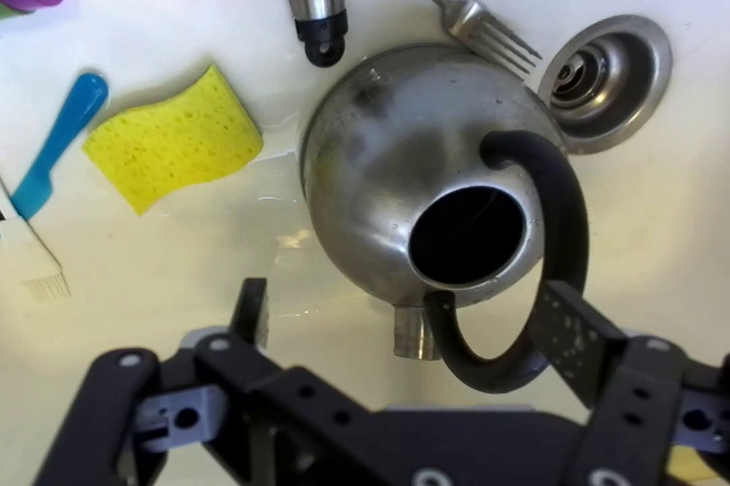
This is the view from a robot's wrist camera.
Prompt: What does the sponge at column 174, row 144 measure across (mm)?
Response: About 67 mm

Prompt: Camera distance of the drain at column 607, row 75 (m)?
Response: About 0.415 m

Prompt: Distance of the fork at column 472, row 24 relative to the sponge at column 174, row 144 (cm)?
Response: About 23.1 cm

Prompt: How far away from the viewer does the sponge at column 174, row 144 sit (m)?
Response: About 0.378 m

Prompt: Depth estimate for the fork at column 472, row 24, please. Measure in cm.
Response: About 34.5 cm

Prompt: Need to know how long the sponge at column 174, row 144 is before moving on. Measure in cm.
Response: About 12.0 cm

